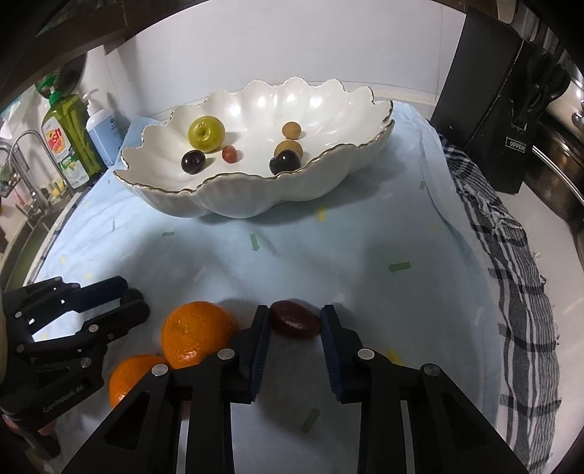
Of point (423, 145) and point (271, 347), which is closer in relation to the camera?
point (271, 347)

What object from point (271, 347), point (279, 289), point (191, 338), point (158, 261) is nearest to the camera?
point (191, 338)

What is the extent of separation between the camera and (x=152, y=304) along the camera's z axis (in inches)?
5.47

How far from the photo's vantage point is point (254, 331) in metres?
0.096

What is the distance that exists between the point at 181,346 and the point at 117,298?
0.342ft

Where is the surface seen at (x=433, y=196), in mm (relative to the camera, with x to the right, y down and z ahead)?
(129, -51, 178)

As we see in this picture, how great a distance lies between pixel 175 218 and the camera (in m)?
0.191

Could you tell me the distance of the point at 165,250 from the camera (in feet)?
0.554

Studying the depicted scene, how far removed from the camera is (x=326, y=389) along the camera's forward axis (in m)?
0.099

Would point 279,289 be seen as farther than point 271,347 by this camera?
Yes

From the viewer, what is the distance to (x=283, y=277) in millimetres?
142

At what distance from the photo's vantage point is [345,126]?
0.723 ft

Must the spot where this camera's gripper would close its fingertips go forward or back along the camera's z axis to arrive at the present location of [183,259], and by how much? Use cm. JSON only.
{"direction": "forward", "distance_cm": 3.1}

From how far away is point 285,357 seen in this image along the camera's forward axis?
112mm

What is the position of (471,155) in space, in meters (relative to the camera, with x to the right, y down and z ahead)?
(0.216, -0.117, 0.194)

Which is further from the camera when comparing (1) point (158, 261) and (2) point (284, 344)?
(1) point (158, 261)

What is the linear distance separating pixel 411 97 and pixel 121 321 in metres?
0.453

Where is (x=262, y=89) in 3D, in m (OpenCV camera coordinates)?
(-0.049, -0.243, 0.273)

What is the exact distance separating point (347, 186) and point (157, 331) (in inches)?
7.49

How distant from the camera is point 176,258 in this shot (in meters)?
0.162

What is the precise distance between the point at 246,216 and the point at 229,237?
27mm

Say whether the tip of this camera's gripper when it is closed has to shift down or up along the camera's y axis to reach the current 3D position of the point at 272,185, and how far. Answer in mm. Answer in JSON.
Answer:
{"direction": "up", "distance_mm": 72}

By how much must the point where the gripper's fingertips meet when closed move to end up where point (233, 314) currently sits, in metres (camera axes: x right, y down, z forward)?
(-0.039, 0.002, 0.001)

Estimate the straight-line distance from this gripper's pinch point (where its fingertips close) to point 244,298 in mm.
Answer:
35

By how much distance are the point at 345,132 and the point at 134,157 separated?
9.11 inches

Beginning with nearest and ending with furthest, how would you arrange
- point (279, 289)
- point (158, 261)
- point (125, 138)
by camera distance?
point (279, 289) → point (158, 261) → point (125, 138)

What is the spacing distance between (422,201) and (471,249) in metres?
0.064
